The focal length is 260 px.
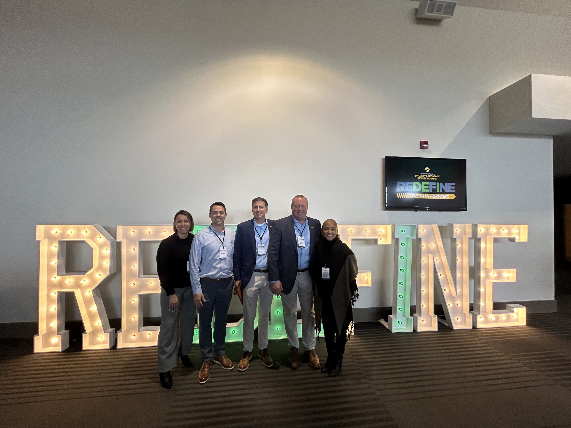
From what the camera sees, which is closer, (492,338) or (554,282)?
(492,338)

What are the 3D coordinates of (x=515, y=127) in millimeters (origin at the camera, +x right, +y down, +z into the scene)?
(3340, -1253, 3846)

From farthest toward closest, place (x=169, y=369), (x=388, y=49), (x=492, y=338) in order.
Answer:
1. (x=388, y=49)
2. (x=492, y=338)
3. (x=169, y=369)

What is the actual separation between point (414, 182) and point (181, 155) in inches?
129

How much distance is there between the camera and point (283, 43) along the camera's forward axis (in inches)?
143

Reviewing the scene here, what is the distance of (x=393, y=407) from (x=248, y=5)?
475 centimetres

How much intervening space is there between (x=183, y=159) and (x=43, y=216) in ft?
5.97

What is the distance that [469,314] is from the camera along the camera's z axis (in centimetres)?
349

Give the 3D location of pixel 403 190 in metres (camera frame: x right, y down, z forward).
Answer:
(1.69, -0.33, 3.80)

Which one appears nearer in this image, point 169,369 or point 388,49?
point 169,369

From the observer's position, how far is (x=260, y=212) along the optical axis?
255cm

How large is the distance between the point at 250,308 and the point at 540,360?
9.78 feet

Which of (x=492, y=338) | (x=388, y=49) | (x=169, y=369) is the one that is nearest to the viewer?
(x=169, y=369)

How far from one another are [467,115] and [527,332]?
3.08 metres

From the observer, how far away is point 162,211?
3.43 metres

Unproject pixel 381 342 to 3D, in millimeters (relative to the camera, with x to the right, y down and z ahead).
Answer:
(1120, 1499, 3096)

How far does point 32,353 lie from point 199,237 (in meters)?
2.40

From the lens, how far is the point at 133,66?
3.42 m

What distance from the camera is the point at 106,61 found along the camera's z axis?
338 centimetres

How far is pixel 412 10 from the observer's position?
3877mm

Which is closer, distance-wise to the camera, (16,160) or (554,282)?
(16,160)

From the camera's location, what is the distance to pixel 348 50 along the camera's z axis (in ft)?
12.3

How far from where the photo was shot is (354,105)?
12.4ft
